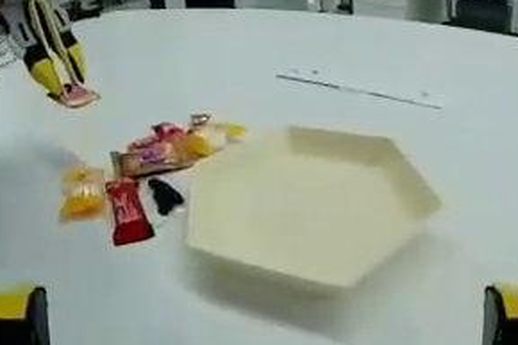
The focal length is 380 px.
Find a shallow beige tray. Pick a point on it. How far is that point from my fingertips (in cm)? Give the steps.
Where the fingertips would meet: at (298, 280), depth ≈ 12.8 cm
Shallow beige tray: at (306, 206), depth ≈ 32.7 cm
Forward = object depth - fingertip depth = 32.7 - 12.8 = 19.9 cm
Right of the fingertips ≈ 2.3 cm
Down from the fingertips ≈ 1.5 cm
Total distance = √(forward² + right² + down²) = √(19.9² + 2.3² + 1.5²) = 20.1 cm
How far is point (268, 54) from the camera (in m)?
0.80
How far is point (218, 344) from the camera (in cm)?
21.0
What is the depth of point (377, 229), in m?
0.29
